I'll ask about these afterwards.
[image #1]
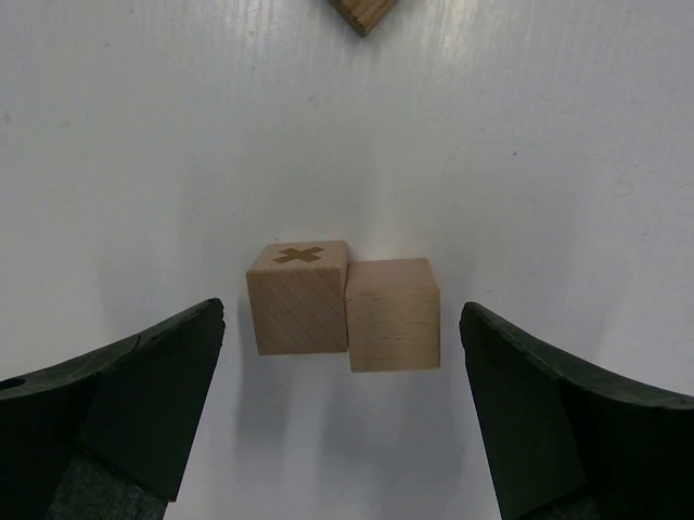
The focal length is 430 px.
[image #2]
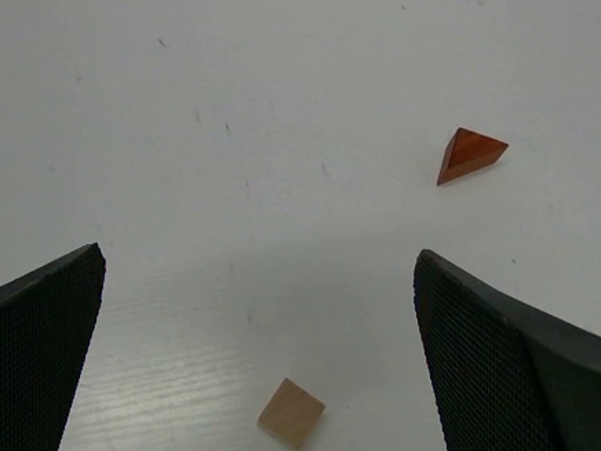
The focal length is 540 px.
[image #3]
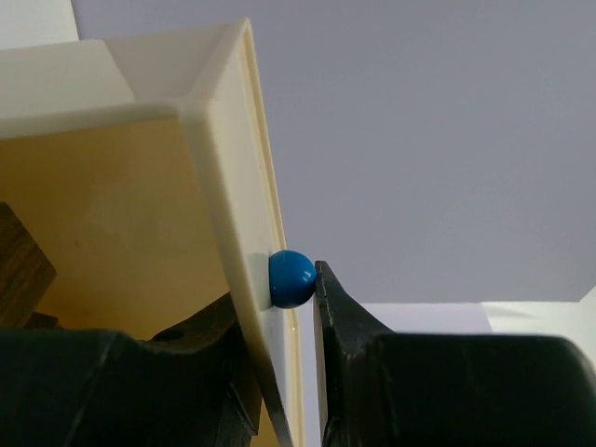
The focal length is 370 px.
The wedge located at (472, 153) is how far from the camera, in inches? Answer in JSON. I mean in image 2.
{"value_in": 16.8}
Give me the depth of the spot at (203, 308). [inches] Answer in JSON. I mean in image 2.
{"value_in": 15.0}
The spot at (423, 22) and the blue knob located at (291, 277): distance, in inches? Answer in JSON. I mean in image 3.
{"value_in": 18.1}
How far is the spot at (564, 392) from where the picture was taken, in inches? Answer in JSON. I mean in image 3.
{"value_in": 1.3}
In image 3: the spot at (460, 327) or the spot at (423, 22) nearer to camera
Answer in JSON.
{"value": "spot at (423, 22)"}
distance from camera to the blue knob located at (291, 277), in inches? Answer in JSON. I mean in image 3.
{"value_in": 4.7}
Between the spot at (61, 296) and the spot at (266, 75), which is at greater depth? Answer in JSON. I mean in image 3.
{"value": "spot at (266, 75)"}
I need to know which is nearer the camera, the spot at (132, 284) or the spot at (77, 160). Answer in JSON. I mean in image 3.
{"value": "spot at (77, 160)"}
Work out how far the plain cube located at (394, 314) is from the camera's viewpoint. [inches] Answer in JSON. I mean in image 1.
{"value_in": 5.2}
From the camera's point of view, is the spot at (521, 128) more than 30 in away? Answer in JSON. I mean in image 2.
{"value": false}
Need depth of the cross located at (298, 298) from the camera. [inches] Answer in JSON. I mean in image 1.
{"value_in": 5.2}
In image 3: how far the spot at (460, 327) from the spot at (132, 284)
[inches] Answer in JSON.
{"value_in": 33.0}
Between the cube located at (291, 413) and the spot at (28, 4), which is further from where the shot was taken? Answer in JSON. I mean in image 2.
{"value": "spot at (28, 4)"}
